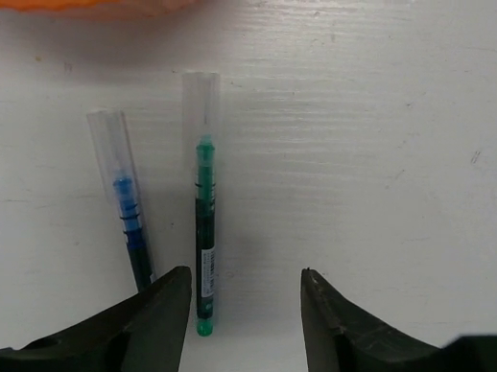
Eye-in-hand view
**Question:** What's the remaining forward stroke to the green marker at [205, 251] in mm? Just the number.
**Answer:** 34

**Question:** In the left-right direction, how far is the green marker at [205, 251] from the fingers in mm? Just the number. Use signs: + is right.
**Answer:** -21

